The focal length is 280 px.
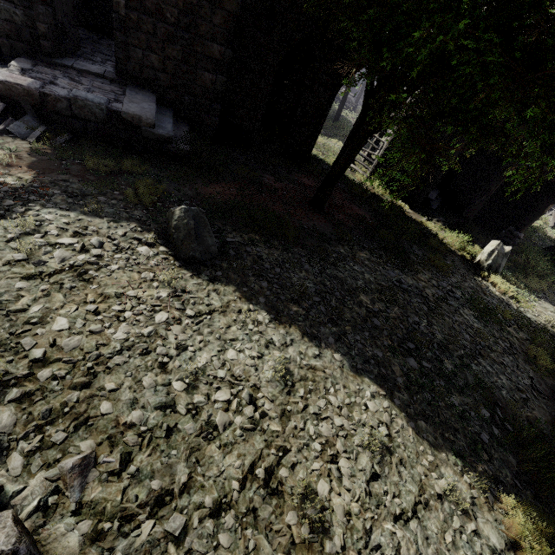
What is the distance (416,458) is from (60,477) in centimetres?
442

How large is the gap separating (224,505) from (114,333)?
2479 millimetres

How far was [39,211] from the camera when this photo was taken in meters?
5.00

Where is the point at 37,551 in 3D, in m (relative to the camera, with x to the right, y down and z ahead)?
(-1.81, 2.06, 2.09)

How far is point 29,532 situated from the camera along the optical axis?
220 centimetres

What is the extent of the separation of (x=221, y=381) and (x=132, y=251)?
2.90 meters

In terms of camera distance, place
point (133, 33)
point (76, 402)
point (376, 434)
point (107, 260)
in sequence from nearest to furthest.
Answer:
point (76, 402) → point (376, 434) → point (107, 260) → point (133, 33)

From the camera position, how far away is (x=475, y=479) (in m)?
4.11

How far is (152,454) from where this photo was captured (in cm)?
293

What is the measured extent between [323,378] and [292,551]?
2.14m

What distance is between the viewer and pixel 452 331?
23.6ft

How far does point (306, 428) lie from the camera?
3783 millimetres

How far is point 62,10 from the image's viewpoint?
25.9 feet

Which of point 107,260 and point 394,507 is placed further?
point 107,260

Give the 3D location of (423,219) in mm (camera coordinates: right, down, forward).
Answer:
(6903, -2724, 13109)

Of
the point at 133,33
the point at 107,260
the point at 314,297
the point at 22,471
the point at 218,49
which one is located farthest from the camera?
the point at 218,49

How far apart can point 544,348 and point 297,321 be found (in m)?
8.12

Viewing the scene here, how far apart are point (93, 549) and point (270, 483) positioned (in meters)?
1.67

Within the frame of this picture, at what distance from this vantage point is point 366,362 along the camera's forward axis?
5168mm

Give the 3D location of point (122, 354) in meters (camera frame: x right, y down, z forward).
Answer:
(-2.01, 1.00, 3.61)

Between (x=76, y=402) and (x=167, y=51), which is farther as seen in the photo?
(x=167, y=51)

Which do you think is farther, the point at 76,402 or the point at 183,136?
the point at 183,136

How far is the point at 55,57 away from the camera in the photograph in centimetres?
818
